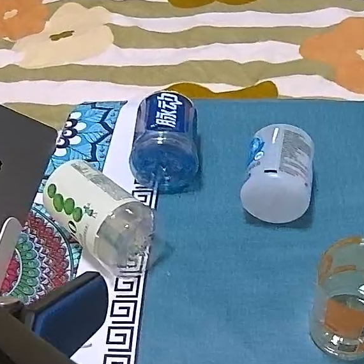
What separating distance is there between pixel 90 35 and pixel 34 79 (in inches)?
7.10

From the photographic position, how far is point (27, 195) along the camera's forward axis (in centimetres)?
74.2

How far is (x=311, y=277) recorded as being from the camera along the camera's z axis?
379 mm

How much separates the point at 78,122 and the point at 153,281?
0.247 meters

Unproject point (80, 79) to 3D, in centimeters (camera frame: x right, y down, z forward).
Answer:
(-21.6, -21.1, 97.1)

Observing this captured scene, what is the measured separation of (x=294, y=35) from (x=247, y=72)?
173 mm

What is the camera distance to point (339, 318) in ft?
0.928

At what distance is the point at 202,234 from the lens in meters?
0.426

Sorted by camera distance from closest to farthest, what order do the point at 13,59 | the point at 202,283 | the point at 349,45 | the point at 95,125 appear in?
1. the point at 202,283
2. the point at 95,125
3. the point at 349,45
4. the point at 13,59

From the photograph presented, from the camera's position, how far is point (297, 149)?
40.9cm

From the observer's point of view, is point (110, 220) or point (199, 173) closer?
point (110, 220)

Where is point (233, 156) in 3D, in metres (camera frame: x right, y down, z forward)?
(0.053, -0.026, 0.492)

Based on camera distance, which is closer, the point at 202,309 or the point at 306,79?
the point at 202,309

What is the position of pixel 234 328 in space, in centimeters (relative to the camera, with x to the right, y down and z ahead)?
(3.9, 11.4, 35.8)

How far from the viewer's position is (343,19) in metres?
1.014

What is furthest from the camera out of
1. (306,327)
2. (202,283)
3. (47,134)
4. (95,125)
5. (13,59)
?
(13,59)

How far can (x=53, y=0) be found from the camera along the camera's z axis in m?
1.209

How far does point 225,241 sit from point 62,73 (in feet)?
2.319

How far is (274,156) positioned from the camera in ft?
1.311

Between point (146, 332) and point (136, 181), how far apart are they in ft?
0.549

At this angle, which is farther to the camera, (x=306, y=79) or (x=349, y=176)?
(x=306, y=79)

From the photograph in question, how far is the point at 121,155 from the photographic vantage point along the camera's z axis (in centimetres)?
51.4

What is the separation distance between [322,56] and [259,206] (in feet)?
2.091
